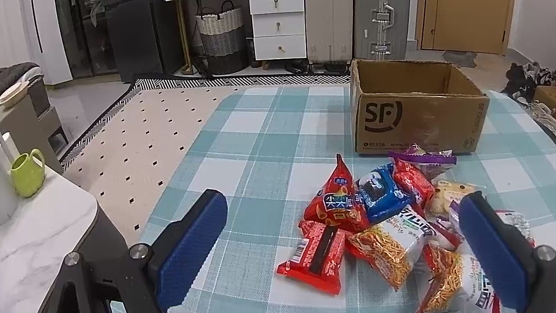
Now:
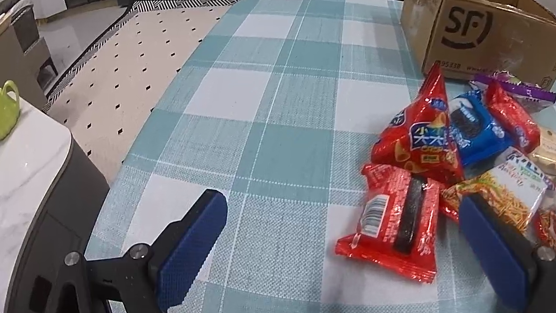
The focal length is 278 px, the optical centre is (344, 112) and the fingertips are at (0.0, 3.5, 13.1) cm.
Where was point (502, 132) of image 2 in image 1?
[402, 193]
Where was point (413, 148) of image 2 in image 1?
[327, 210]
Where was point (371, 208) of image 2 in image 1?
[298, 246]
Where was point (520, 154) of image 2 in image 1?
[409, 210]
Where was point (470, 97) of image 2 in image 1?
[380, 170]
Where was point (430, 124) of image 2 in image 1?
[335, 194]
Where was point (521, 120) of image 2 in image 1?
[417, 183]
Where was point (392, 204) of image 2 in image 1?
[310, 244]
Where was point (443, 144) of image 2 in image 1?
[346, 206]
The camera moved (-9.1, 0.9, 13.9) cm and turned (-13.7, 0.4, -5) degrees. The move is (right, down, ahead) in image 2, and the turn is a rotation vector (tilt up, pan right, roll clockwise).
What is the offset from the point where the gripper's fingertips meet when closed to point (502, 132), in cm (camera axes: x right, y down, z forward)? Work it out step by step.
Match in image 1: (402, 193)
Lens distortion: too large to triangulate
Depth by eye ≈ 25.2 cm
Right of the camera ≈ 16.3 cm
Down from the camera ≈ 2.0 cm
Offset = (right, down, depth) - fingertips = (16.3, 2.0, 25.2) - (0.0, 3.5, 13.1) = (16.3, -1.5, 12.1) cm
Is that point where the fingertips would close? no
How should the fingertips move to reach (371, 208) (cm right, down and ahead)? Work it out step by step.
Match in image 1: (298, 246)
Lens distortion: too large to triangulate
Depth by eye ≈ 20.2 cm
Right of the camera ≈ 2.1 cm
Down from the camera ≈ 7.2 cm
Offset = (right, down, depth) - fingertips = (2.1, 7.2, 20.2) - (0.0, 3.5, 13.1) = (2.1, 3.7, 7.1) cm
Is that point where the fingertips would close? no
